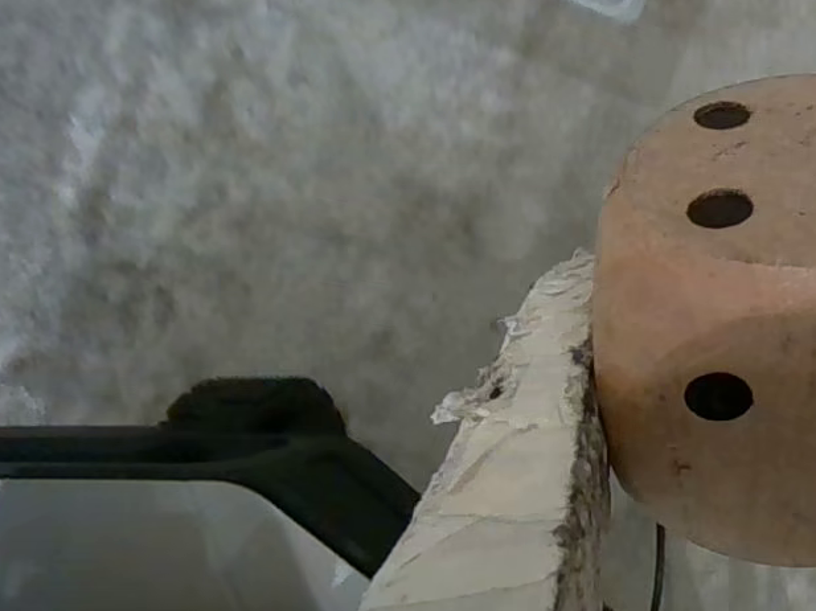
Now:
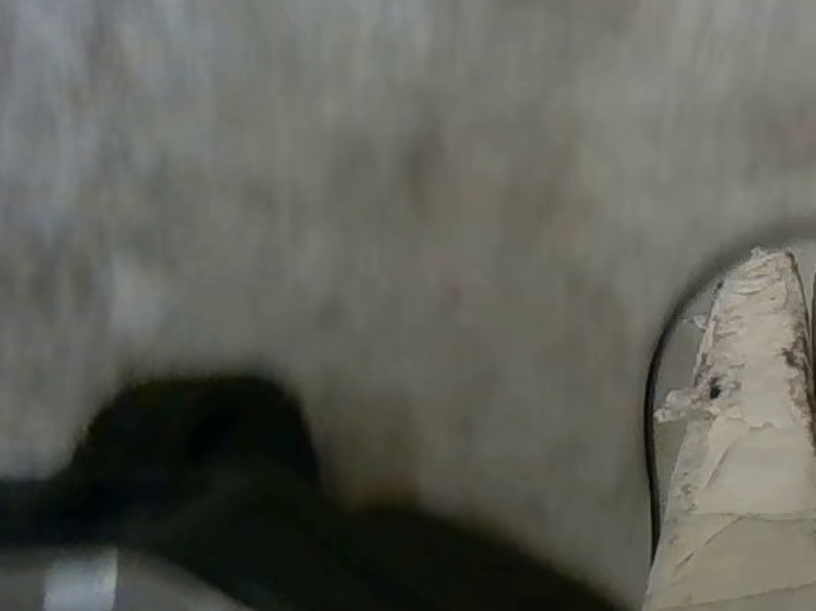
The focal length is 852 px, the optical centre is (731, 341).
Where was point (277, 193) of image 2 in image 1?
[348, 229]
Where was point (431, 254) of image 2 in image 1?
[478, 287]
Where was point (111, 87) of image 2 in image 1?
[219, 133]
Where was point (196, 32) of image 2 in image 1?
[298, 90]
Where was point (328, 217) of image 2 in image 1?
[391, 251]
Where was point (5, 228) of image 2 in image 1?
[107, 249]
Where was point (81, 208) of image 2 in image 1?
[176, 235]
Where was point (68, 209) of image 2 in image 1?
[164, 235]
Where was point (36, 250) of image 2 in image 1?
[130, 270]
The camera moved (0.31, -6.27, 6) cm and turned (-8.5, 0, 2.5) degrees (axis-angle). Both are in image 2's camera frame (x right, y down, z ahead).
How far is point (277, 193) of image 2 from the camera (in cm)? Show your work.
Same point in image 1: (348, 229)
Lens distortion: small
Corrected for the turn = (348, 229) rotated by (8.5, 0, -2.5) degrees = (329, 115)
Parallax in y = 115 − 193 = -78 px
Pixels from centre = 115 − 341 = -226 px
Depth = (focal length × move down − pixels from centre × move ahead) / parallax = (852 × (-6.27) − (-226) × 6) / (-78) = (-5342.04 − (-1356)) / (-78) = -3986.04 / (-78) = 51.1 cm
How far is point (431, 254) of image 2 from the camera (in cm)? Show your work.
Same point in image 1: (478, 287)
Lens distortion: small
Corrected for the turn = (478, 287) rotated by (8.5, 0, -2.5) degrees = (468, 169)
Parallax in y = 169 − 254 = -85 px
Pixels from centre = 169 − 341 = -172 px
Depth = (focal length × move down − pixels from centre × move ahead) / parallax = (852 × (-6.27) − (-172) × 6) / (-85) = (-5342.04 − (-1032)) / (-85) = -4310.04 / (-85) = 50.7 cm
